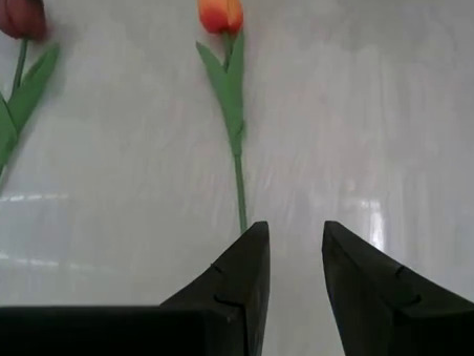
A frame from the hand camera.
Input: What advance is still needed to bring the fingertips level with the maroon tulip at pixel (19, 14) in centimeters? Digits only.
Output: 21.7
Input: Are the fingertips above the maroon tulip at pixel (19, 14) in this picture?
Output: no
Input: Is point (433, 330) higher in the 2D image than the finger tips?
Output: no
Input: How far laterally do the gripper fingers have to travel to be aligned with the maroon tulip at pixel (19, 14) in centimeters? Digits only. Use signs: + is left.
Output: +21.6
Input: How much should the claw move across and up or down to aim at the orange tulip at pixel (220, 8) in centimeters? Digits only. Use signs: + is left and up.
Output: +4.5, +8.9
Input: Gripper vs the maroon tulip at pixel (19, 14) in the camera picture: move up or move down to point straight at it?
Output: up
